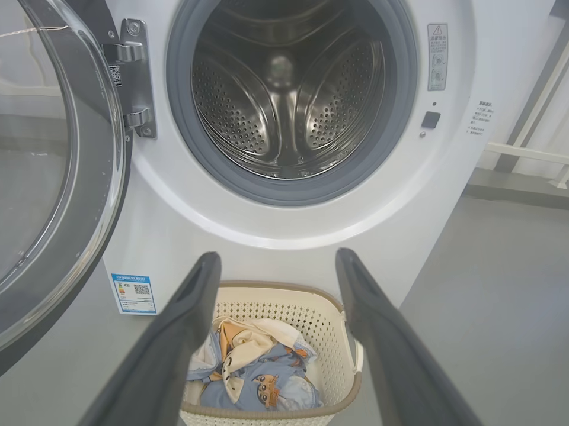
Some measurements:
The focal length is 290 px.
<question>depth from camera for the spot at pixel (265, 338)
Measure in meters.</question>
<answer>It's 0.487 m away.</answer>
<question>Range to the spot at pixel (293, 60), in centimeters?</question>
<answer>Depth: 38.1 cm.</answer>
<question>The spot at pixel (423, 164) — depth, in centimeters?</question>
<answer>About 43.6 cm from the camera.</answer>
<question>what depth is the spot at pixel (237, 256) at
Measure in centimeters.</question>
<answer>Close to 49.3 cm.</answer>
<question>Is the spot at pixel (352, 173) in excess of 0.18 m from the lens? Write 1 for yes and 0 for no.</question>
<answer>1</answer>
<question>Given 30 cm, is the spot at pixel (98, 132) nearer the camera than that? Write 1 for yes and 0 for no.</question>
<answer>1</answer>
